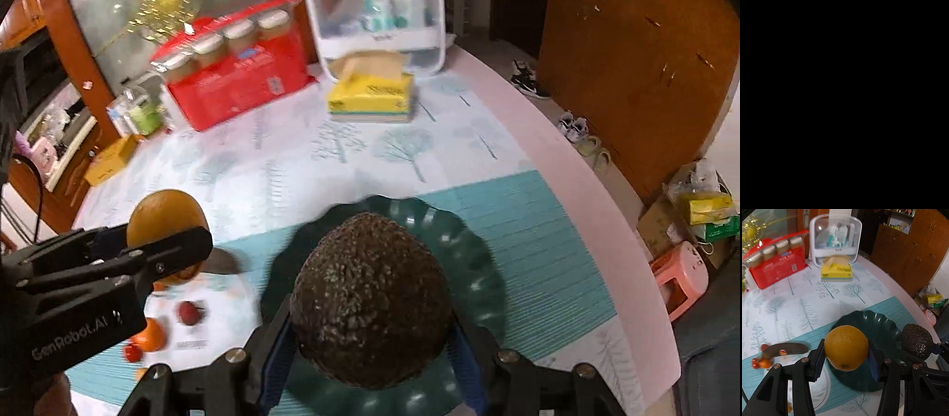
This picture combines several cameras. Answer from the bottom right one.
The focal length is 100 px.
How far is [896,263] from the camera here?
1484 millimetres

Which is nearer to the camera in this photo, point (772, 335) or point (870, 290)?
point (772, 335)

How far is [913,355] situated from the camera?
0.101 m

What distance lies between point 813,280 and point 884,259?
1855 millimetres

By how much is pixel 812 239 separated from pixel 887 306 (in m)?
0.447

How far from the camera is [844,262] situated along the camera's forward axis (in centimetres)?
39.0

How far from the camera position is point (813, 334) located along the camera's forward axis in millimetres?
273

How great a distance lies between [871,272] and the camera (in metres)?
0.503

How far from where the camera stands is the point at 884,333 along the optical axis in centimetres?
28.7

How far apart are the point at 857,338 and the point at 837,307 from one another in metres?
0.251

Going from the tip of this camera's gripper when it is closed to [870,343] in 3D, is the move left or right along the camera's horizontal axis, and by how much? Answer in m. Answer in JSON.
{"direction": "right", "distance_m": 0.029}

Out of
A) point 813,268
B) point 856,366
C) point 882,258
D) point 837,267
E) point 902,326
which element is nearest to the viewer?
point 856,366

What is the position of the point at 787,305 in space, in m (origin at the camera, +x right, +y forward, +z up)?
(-0.216, 0.318, 0.026)

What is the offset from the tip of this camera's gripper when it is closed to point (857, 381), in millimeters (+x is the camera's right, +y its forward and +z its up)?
(30, 68, -128)

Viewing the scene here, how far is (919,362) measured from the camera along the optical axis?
3.36 inches

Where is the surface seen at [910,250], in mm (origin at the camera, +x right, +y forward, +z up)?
(1083, 1125, 1065)

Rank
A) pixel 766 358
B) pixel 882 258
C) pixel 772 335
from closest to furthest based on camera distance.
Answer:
pixel 766 358
pixel 772 335
pixel 882 258

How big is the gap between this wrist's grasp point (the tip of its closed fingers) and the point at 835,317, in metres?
0.189

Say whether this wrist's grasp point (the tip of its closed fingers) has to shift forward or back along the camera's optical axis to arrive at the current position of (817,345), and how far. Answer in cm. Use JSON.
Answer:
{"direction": "forward", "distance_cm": 12.7}

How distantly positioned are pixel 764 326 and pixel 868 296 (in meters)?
0.420

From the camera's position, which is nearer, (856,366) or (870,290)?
(856,366)

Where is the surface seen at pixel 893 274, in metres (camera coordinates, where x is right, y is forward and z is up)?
(0.952, 1.679, 0.768)

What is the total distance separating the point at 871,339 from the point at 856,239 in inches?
19.37

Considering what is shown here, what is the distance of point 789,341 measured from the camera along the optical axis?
248mm

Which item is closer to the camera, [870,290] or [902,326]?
[902,326]

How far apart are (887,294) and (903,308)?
97mm

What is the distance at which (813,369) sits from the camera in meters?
0.066
